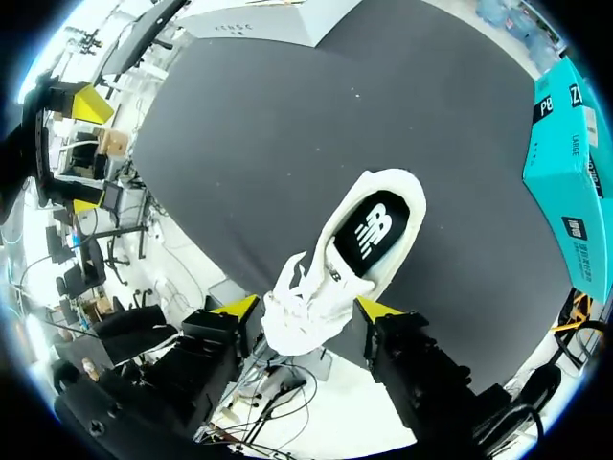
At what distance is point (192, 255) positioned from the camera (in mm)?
1303

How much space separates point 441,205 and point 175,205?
18.04 inches

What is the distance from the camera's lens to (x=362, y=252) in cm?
22.1

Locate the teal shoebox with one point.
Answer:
[575, 182]

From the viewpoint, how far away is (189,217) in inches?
13.23

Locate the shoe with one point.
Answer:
(345, 255)

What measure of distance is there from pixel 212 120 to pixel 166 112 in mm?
188

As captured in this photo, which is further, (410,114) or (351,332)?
(351,332)

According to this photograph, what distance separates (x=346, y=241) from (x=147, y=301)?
2.48 metres

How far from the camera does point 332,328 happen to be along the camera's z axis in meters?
0.19

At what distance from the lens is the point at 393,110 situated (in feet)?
0.75

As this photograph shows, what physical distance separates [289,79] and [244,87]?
8.4 cm

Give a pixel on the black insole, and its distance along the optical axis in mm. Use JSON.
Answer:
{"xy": [373, 231], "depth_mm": 212}

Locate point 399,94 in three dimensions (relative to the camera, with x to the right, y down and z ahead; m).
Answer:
(0.130, -0.186, 0.221)

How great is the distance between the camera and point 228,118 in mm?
294

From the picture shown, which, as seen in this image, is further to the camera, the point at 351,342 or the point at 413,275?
the point at 351,342

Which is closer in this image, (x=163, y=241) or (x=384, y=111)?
(x=384, y=111)

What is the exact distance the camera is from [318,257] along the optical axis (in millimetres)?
175

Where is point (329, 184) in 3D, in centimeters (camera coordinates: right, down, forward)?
(2.7, -5.5, 26.3)

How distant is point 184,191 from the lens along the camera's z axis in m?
0.33
